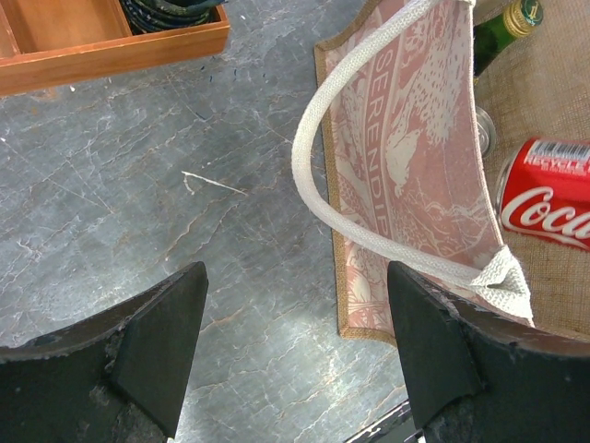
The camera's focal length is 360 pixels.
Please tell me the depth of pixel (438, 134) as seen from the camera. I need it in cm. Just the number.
20.5
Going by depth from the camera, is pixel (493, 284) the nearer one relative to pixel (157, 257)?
Yes
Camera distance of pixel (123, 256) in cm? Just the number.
33.1
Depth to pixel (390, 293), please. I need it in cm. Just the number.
14.3
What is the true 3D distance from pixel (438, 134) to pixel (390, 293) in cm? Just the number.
10.9
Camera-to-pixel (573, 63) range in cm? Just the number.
29.6
